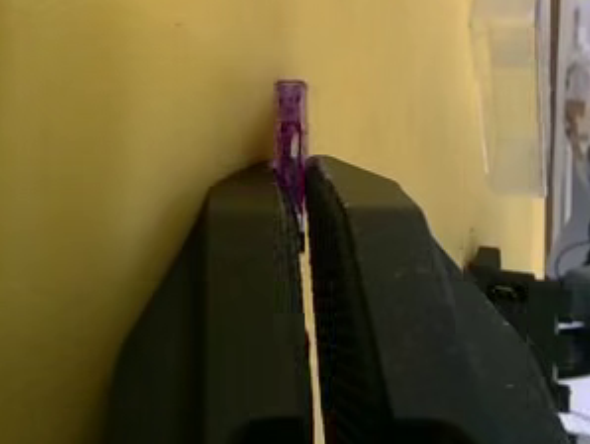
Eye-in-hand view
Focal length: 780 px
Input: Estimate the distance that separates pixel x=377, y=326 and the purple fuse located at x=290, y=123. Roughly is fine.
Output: Roughly 4 cm in a straight line.
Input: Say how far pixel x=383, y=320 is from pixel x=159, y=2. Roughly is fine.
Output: About 4 cm.
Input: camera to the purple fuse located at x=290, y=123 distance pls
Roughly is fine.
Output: Depth: 10 cm.
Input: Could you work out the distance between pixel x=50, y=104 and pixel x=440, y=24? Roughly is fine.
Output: Straight line: 16 cm.
